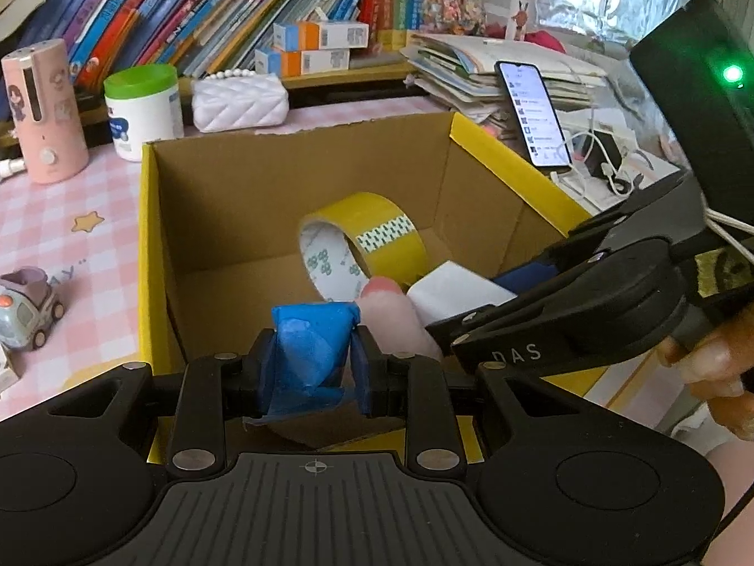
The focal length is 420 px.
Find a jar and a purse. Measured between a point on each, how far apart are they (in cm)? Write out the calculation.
Jar: pixel (143, 109), depth ~ 44.0 cm
Purse: pixel (240, 103), depth ~ 51.7 cm
Offset across the image ~ 10.5 cm
Depth offset = 51.7 - 44.0 = 7.7 cm
Total distance = sqrt(offset across the image**2 + depth offset**2) = sqrt(10.5**2 + 7.7**2) = 13.0 cm
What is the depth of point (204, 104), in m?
0.505
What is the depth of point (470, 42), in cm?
59.0
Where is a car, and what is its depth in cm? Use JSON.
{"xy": [25, 309], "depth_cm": 25.0}
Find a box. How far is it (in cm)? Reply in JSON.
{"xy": [146, 242], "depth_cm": 17.9}
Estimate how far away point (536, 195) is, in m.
0.251
